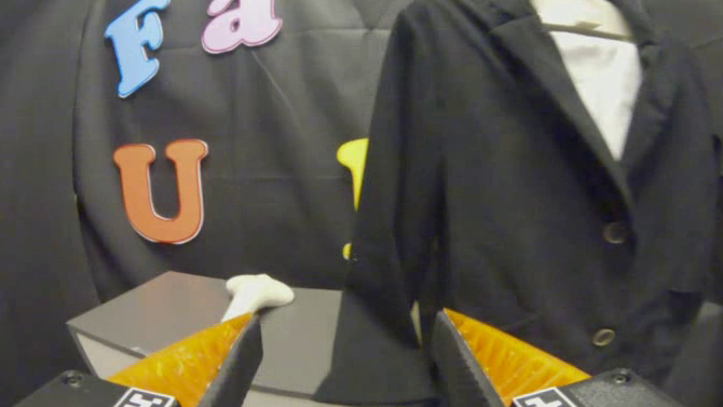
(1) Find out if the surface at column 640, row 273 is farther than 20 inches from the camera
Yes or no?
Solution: no
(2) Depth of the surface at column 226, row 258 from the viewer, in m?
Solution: 0.801 metres
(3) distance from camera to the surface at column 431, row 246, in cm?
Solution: 35.7 centimetres
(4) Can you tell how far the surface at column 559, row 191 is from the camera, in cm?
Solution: 28.4 centimetres
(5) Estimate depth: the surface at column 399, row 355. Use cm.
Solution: 34.6 centimetres
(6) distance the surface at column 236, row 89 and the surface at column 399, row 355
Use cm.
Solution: 70.7 centimetres
